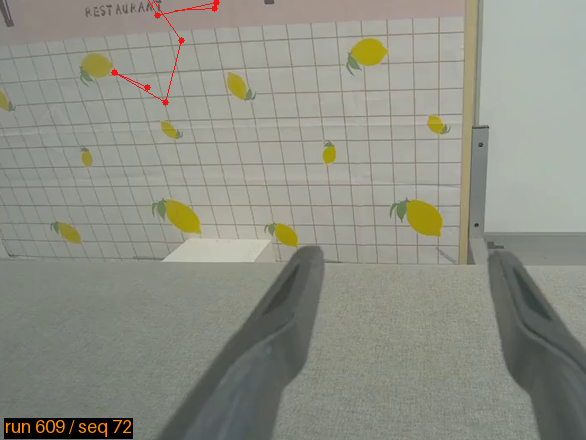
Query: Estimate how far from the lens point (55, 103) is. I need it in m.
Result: 1.097
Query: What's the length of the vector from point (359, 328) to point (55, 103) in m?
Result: 1.021
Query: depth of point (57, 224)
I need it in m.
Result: 1.265
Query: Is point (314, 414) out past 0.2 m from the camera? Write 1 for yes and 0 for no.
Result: 1
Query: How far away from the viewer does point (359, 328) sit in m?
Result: 0.347
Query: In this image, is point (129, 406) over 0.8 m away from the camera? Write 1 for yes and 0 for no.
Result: 0
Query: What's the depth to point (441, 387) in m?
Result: 0.271
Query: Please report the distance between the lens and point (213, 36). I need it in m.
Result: 0.910
